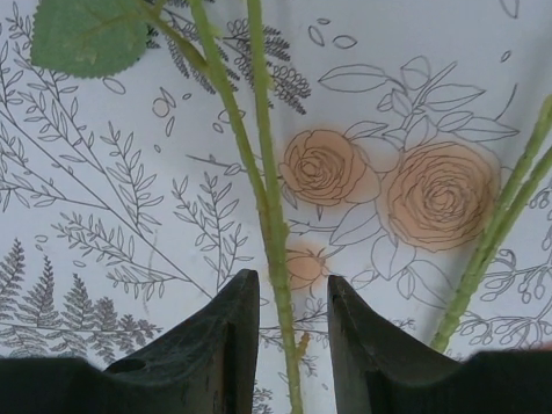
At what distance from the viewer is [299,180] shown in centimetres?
15.6

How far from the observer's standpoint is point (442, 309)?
167 millimetres

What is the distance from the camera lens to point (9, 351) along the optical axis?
200 mm

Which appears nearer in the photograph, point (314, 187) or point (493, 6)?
point (493, 6)

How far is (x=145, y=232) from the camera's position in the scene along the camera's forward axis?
0.170 m

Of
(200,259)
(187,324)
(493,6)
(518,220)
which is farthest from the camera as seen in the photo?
(200,259)

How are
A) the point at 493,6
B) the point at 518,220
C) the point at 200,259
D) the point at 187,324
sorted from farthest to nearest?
1. the point at 200,259
2. the point at 518,220
3. the point at 493,6
4. the point at 187,324

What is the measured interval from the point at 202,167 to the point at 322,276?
0.059 metres

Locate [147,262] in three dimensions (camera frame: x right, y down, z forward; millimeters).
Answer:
(-49, 21, 175)

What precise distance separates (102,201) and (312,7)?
99 millimetres

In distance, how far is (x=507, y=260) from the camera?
0.515 feet

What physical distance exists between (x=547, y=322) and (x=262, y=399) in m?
0.118

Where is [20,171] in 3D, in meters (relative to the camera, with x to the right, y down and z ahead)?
(-0.093, -0.013, 0.167)

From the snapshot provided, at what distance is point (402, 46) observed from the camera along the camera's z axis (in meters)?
0.137

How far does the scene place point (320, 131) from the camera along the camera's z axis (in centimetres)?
14.9

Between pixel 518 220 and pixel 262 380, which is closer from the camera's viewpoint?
pixel 518 220

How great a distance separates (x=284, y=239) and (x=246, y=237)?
14 millimetres

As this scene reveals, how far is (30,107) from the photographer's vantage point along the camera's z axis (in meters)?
0.158

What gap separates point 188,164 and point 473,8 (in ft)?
0.331

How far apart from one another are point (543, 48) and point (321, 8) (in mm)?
66

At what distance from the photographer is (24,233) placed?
0.177 meters

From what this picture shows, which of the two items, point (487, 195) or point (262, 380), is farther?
point (262, 380)

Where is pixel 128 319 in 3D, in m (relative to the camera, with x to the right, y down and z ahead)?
(-0.061, 0.046, 0.186)
